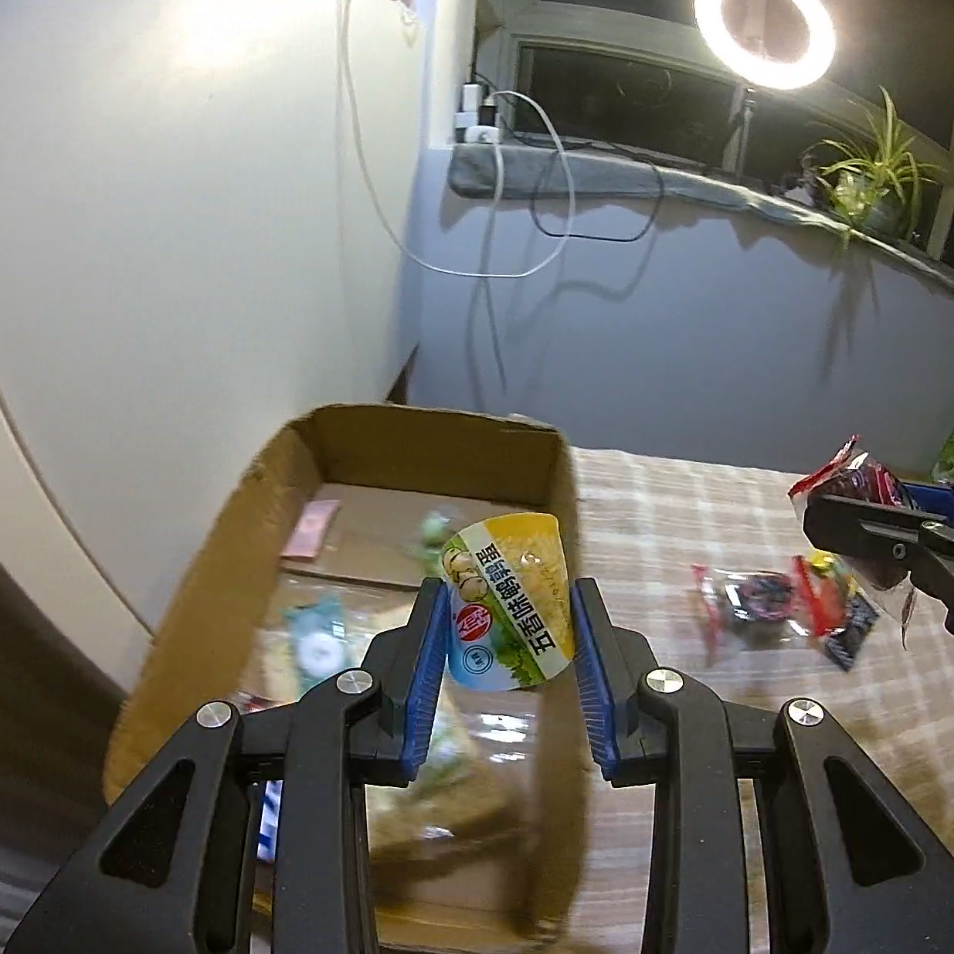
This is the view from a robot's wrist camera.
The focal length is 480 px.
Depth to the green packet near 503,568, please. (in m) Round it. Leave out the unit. 0.11
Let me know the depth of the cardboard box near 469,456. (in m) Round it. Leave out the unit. 0.28
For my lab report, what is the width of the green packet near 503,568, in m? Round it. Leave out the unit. 0.03
